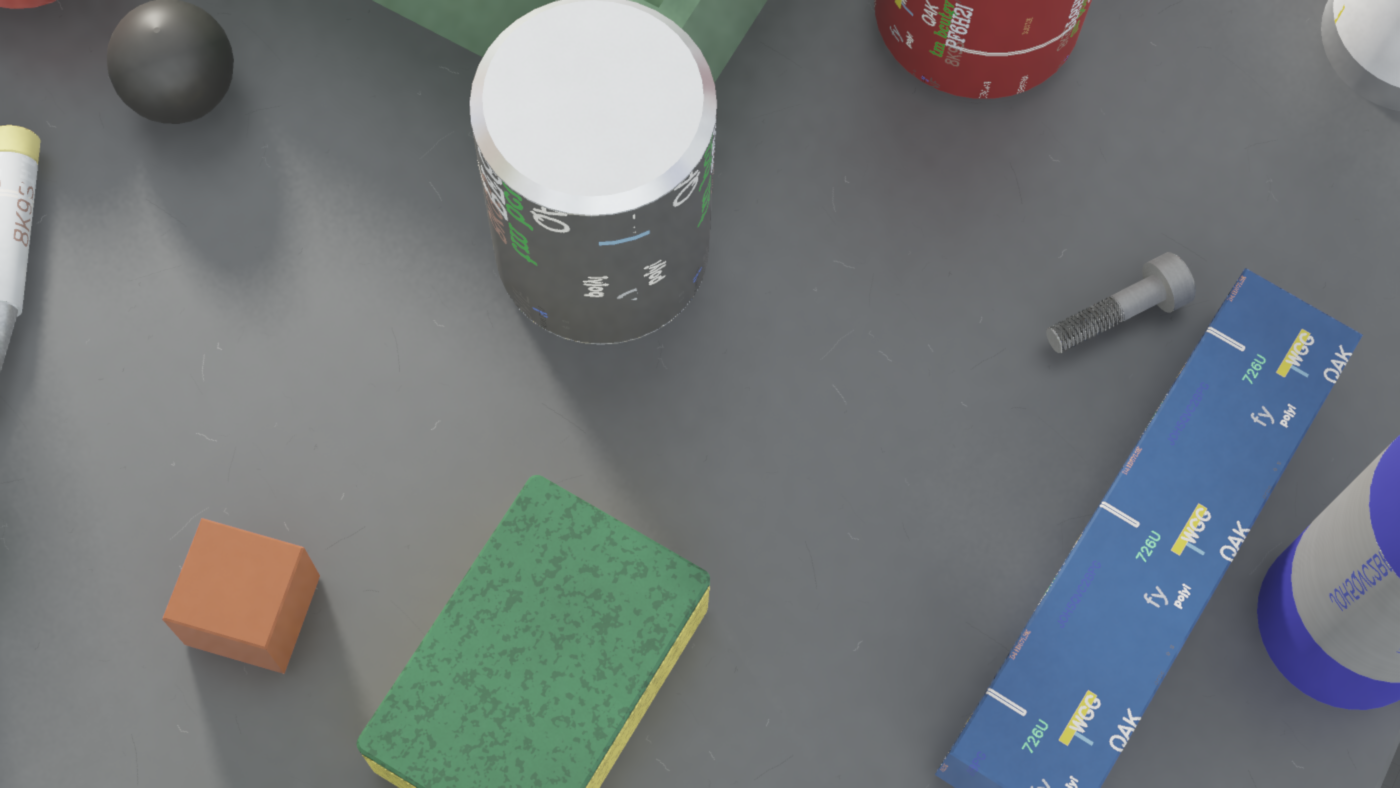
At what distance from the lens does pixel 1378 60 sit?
0.73 m

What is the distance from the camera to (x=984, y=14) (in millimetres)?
688

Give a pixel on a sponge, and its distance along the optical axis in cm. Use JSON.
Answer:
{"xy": [539, 654], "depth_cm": 63.5}

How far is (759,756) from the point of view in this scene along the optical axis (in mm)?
662

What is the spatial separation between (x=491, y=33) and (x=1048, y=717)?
0.30 metres

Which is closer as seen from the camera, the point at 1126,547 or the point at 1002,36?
the point at 1126,547

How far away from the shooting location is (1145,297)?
0.71m

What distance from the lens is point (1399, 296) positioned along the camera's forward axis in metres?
0.72

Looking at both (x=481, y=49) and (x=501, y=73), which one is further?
(x=481, y=49)

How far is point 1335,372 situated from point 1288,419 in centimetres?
2.3

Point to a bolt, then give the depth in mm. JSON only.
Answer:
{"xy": [1154, 289], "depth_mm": 707}

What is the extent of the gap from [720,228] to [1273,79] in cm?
20.9

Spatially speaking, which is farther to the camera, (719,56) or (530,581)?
(719,56)

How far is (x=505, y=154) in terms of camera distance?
0.61m

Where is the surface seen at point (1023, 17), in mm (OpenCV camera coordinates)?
(107, -125, 689)

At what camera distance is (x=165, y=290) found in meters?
0.71

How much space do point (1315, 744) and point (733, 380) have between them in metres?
0.22

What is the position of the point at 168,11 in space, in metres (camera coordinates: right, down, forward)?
(-0.181, -0.130, 0.707)

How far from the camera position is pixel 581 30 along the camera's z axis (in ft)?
2.06
